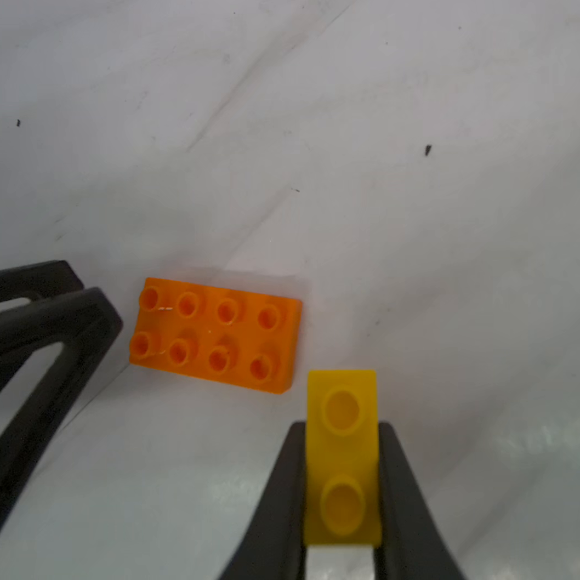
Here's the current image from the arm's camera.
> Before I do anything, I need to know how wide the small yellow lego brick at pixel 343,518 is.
0.015 m
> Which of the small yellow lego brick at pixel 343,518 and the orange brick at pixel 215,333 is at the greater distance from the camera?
the orange brick
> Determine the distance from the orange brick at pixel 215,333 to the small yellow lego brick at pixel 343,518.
0.079 m
